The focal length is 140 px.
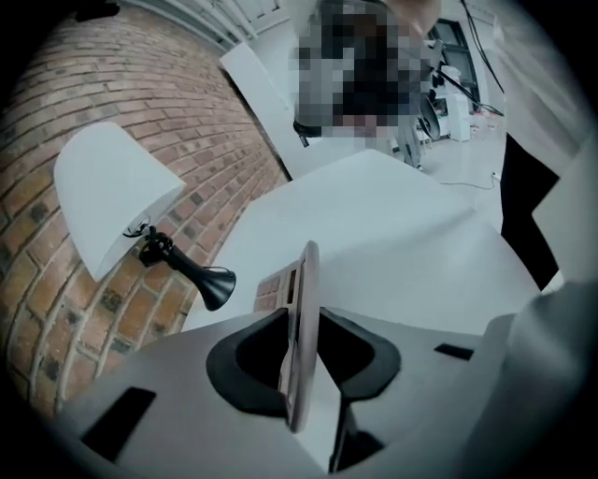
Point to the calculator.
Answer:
[306, 282]

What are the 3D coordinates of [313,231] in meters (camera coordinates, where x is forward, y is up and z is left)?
(0.275, 0.014, -0.028)

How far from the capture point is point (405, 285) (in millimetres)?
130

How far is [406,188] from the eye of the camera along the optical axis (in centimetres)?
23.1

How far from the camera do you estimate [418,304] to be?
11.0 centimetres

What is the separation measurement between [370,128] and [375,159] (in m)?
0.375

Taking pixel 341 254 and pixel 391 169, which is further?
pixel 391 169

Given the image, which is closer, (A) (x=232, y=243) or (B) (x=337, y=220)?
(B) (x=337, y=220)

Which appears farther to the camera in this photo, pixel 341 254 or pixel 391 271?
pixel 341 254

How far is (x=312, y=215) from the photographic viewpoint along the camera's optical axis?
12.53 inches

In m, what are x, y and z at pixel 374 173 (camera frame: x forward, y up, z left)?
(0.326, 0.171, -0.196)

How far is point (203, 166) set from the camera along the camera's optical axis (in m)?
0.453

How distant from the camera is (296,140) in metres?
1.136

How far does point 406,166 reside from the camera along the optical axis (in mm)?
282

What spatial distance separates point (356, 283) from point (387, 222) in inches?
4.51

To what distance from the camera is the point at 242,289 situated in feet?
0.823

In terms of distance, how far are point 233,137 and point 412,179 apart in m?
0.915

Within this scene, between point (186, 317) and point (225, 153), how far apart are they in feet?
2.328
